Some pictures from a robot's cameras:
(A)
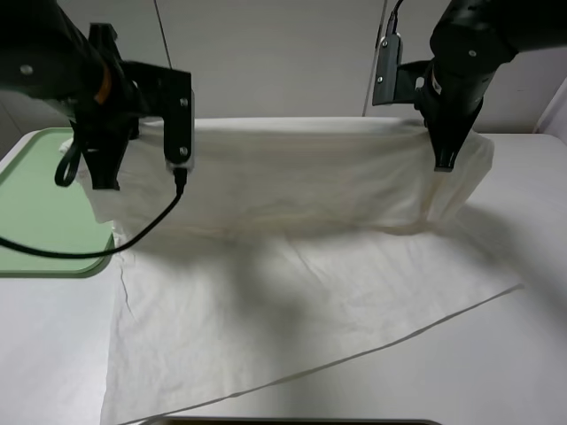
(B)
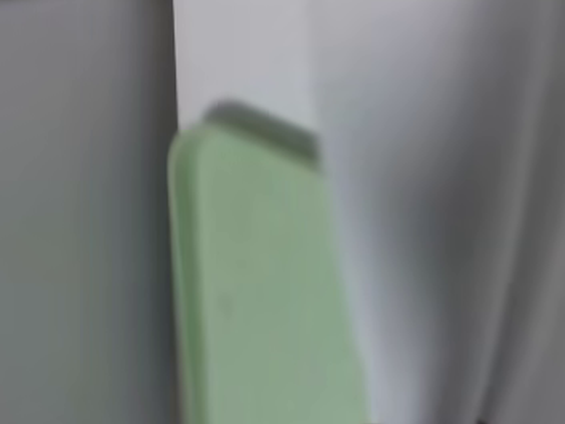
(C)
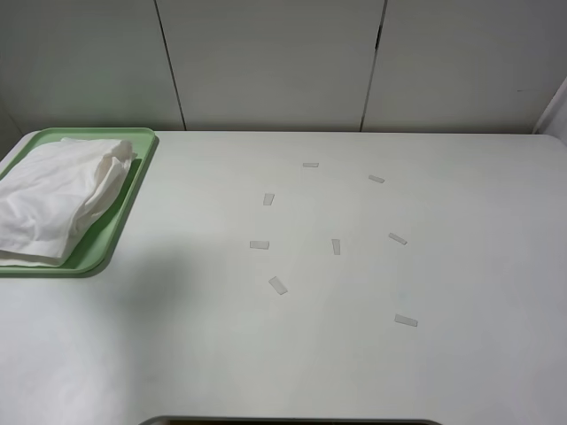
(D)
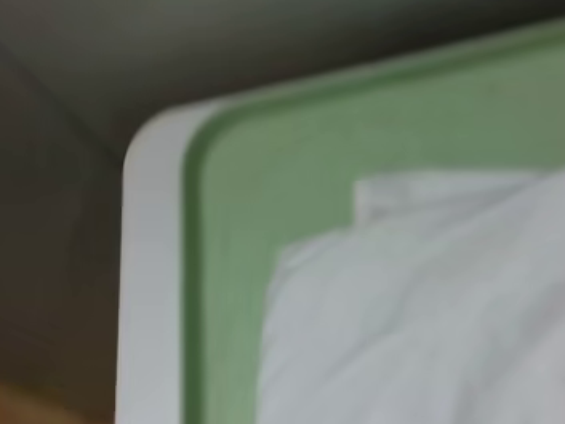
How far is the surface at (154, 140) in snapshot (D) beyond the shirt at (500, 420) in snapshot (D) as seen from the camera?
by 10.8 centimetres
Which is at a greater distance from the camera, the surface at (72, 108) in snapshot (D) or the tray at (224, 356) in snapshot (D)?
The farther one is the surface at (72, 108) in snapshot (D).
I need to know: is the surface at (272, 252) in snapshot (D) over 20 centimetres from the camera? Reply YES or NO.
YES
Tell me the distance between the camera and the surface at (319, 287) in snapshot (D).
Close to 42.8 centimetres.
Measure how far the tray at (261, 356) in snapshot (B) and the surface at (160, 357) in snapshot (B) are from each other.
Roughly 9.7 centimetres.
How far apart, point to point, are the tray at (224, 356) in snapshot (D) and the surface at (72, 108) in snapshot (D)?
I get 20.6 centimetres.
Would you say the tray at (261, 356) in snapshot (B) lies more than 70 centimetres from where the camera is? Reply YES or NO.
NO
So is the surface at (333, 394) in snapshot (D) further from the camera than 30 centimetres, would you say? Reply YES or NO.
YES
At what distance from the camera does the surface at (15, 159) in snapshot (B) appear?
Maybe 43.4 centimetres.
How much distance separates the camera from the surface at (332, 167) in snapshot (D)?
45.7 centimetres, roughly.
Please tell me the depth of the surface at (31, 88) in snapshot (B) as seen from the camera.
Depth: 42.8 centimetres.
